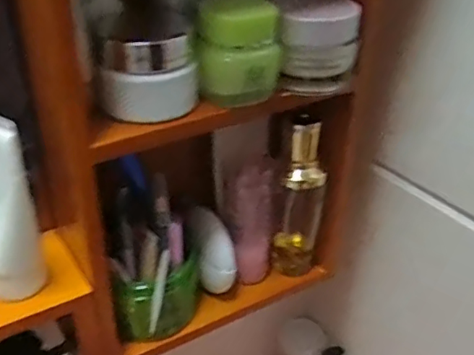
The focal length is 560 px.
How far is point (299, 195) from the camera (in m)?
0.487
